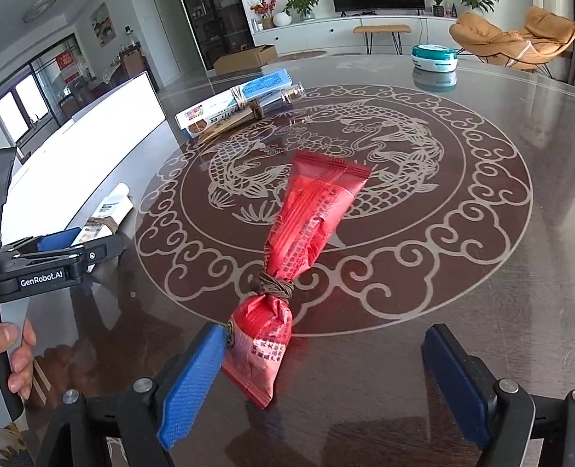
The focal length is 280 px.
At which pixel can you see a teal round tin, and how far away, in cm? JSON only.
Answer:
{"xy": [434, 57], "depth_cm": 31.2}

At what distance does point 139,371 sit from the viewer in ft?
0.449

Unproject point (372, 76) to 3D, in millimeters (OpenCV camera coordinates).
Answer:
(114, -229, 350)

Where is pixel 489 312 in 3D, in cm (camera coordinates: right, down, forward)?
(9.6, 3.7, 10.7)

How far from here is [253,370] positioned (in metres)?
0.111

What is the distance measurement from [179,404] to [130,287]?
0.144m

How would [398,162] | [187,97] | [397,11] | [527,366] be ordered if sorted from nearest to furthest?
[527,366] → [398,162] → [187,97] → [397,11]

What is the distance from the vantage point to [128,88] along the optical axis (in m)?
0.362

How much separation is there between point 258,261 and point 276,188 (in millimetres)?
66

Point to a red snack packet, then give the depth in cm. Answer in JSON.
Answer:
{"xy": [314, 215], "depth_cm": 12.2}

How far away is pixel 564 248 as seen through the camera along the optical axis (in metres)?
0.110

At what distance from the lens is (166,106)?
0.535 m

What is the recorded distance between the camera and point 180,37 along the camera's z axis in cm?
357.1

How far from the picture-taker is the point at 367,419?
0.094 metres

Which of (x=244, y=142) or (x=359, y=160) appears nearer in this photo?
(x=359, y=160)

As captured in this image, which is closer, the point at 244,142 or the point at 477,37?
the point at 244,142

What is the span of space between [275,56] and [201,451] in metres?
3.142

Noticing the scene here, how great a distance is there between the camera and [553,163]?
15.7cm

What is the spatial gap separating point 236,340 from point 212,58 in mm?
3764
